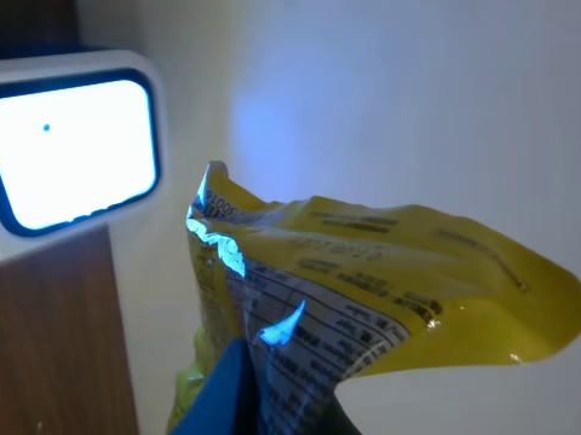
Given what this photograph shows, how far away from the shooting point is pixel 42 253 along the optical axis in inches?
10.65

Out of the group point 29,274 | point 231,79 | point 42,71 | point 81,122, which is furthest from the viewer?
point 29,274

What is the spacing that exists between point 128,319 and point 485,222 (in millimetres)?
322

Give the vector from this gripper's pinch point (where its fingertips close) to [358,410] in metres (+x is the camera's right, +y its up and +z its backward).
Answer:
(0.058, -0.110, -0.203)

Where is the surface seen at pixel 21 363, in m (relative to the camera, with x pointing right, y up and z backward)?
(-0.201, -0.109, -0.277)

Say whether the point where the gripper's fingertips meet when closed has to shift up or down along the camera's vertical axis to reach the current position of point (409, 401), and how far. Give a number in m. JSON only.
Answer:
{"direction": "down", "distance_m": 0.092}

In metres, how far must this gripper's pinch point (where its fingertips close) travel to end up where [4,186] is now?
0.14

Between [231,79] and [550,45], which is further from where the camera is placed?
[231,79]

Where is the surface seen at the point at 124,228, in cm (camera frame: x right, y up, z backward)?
(-14.1, -1.0, -32.3)

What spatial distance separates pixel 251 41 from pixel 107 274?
0.24m

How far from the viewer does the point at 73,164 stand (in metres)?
0.18

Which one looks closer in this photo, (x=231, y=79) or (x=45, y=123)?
(x=45, y=123)

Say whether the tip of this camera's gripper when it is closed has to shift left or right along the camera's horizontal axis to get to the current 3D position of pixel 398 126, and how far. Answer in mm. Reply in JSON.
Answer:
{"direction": "right", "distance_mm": 63}

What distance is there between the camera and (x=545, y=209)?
0.20 meters

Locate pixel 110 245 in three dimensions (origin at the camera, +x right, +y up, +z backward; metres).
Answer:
(-0.159, -0.025, -0.336)

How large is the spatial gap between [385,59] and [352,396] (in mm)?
231

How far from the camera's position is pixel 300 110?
0.22m

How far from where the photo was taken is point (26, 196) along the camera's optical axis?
0.562 ft

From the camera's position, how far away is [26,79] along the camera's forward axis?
0.503ft

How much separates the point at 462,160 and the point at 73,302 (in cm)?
30.3

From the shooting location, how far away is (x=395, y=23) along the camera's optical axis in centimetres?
19.0

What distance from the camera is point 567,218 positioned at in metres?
0.19

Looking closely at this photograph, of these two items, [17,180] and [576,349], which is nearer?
[17,180]

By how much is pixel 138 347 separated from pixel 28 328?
0.424 ft

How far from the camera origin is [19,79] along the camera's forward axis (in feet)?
0.50

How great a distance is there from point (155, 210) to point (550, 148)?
25.2 cm

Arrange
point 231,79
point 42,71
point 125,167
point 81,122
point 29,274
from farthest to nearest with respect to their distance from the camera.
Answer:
point 29,274
point 231,79
point 125,167
point 81,122
point 42,71
